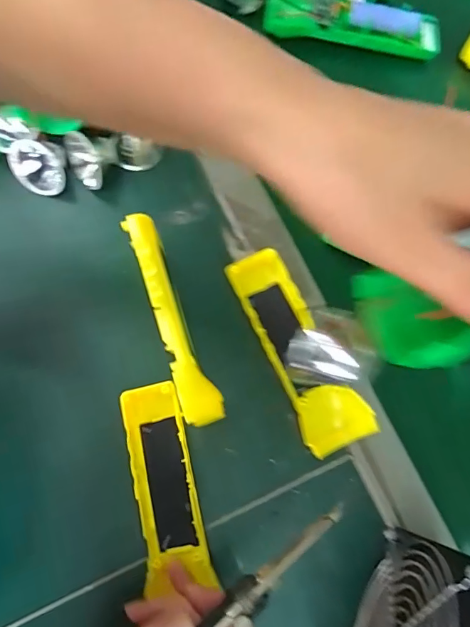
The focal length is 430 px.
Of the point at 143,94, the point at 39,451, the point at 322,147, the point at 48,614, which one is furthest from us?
the point at 39,451

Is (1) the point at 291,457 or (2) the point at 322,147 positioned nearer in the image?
(2) the point at 322,147

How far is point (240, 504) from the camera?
1.033ft

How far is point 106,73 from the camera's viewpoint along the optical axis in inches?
6.69

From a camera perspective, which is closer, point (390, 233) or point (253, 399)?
point (390, 233)

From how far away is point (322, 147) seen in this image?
0.153m

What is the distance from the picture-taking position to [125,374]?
1.190 feet

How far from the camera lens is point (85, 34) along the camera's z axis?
0.164 meters

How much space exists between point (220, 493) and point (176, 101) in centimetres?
26.4

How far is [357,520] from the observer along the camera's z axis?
0.324m

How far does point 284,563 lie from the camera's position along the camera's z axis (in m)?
0.226

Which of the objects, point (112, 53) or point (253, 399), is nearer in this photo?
point (112, 53)

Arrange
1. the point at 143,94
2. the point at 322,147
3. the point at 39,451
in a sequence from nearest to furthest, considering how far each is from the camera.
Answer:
the point at 322,147
the point at 143,94
the point at 39,451

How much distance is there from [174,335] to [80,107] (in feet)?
0.514

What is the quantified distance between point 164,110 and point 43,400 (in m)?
0.259

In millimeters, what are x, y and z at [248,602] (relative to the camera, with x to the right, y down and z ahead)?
(7, 149, 212)

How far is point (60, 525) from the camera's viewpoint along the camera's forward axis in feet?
1.022

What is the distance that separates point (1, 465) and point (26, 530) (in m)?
0.053

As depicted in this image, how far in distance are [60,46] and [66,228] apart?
0.738 ft

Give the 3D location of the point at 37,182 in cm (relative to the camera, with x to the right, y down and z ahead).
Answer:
(-16.3, -10.7, 36.4)

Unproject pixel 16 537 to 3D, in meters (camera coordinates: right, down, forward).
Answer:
(-0.162, 0.166, 0.302)

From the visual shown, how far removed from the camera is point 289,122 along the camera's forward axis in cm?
15.4

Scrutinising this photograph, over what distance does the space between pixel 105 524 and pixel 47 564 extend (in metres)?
0.048
